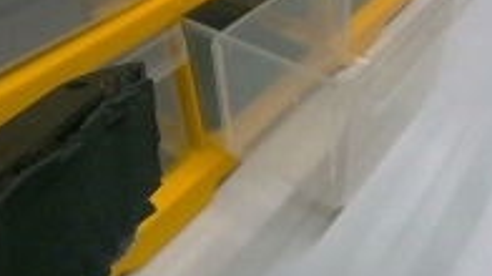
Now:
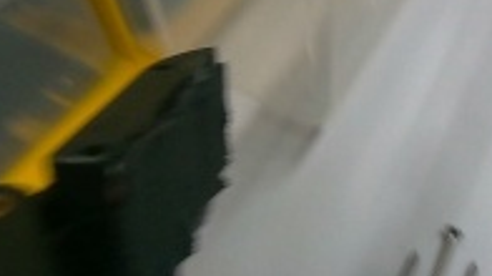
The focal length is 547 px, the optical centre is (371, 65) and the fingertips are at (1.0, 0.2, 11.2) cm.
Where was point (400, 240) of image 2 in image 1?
out of view
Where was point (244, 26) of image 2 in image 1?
[287, 129]
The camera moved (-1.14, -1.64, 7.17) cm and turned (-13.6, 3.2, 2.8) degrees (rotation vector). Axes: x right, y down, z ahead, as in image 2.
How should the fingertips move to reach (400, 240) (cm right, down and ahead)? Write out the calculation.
Same point in image 1: out of view, so can't triangulate
Depth ≈ 20.0 cm
Right of the camera = (x - centre x) × depth / focal length = (400 - 371) × 20.0 / 547 = 1.1 cm
Down from the camera = (y - centre y) × depth / focal length = (240 - 65) × 20.0 / 547 = 6.4 cm
From the fingertips = (right, down, depth) - fingertips = (1.1, 6.4, 20.0) - (1.0, 0.2, 11.2) = (0.1, 6.2, 8.8) cm
If I closed now, would that point be between the fingertips? no
